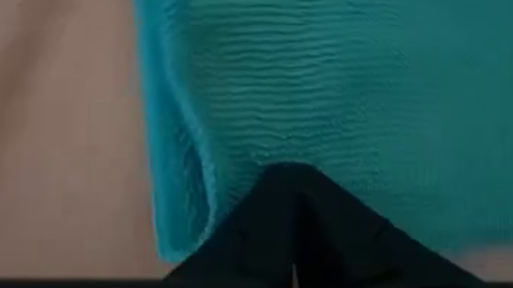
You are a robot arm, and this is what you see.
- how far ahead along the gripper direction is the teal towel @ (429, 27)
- 2.6 cm.
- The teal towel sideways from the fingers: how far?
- Right by 3.5 cm.
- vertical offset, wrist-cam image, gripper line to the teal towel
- Up by 3.3 cm.
